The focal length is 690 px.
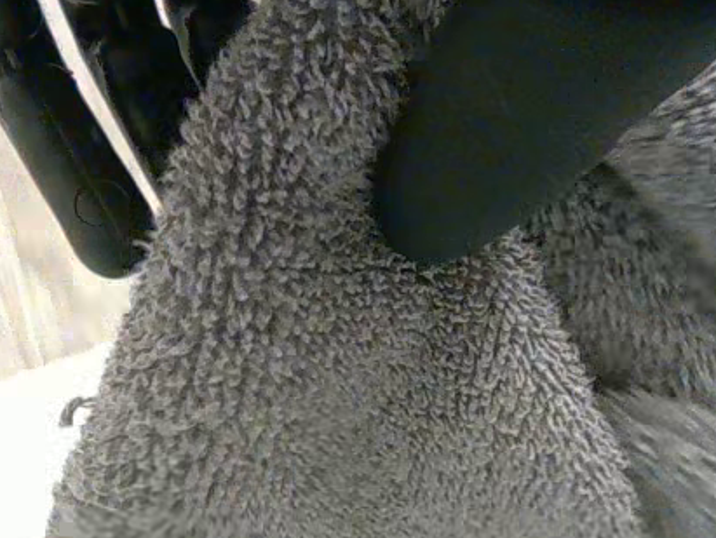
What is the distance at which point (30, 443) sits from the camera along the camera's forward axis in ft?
1.53

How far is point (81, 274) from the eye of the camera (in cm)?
65.4

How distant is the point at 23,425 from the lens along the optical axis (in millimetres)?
498

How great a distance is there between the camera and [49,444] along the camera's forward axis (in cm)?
45.8

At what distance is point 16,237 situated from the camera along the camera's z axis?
613 mm
